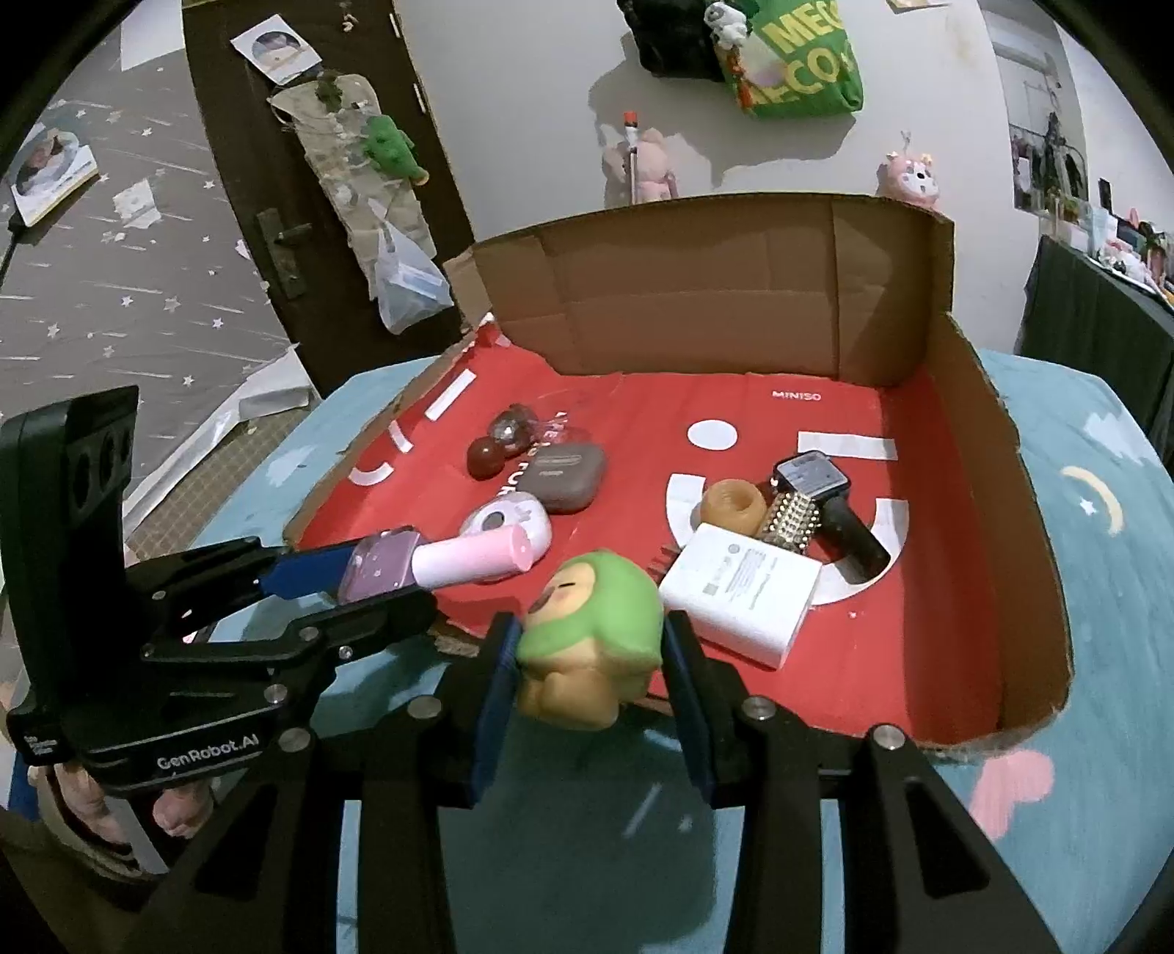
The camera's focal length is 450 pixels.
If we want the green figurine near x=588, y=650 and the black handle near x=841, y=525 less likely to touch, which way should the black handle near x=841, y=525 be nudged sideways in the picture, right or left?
Right.
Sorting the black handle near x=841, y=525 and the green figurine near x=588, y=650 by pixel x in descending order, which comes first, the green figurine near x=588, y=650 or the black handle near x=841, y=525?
The black handle.
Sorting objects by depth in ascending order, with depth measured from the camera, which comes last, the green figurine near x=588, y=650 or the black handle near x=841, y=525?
The black handle.
